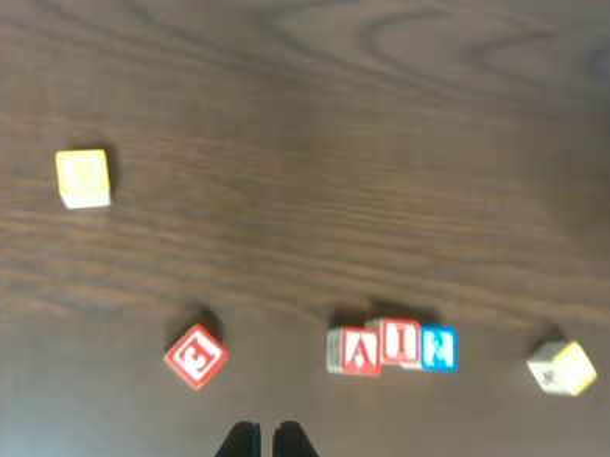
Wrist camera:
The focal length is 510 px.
Input: Tell me the distance from the camera to the red-faced block located at (400, 336). Report lengths in cm. Roughly is fine.
Output: 36 cm
Input: The red-edged block located at (195, 358) — how wide is it in reality, in cm? Roughly is fine.
Output: 3 cm
Input: Please estimate how far the red-faced block located at (400, 336) lies from the red-edged block located at (195, 358). Report lengths in cm. Roughly is fine.
Output: 15 cm
